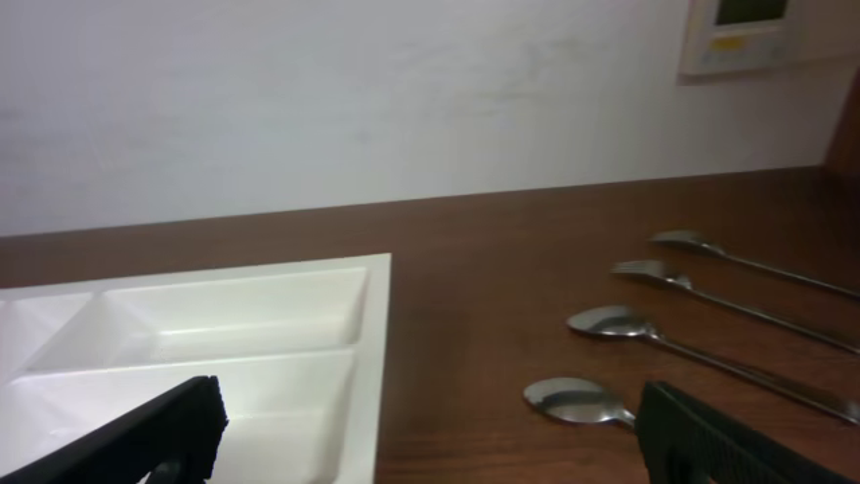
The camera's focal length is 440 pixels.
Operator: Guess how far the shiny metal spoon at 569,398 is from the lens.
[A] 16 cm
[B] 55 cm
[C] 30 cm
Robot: C
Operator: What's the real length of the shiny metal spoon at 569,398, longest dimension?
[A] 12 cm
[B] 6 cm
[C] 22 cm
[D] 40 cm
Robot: B
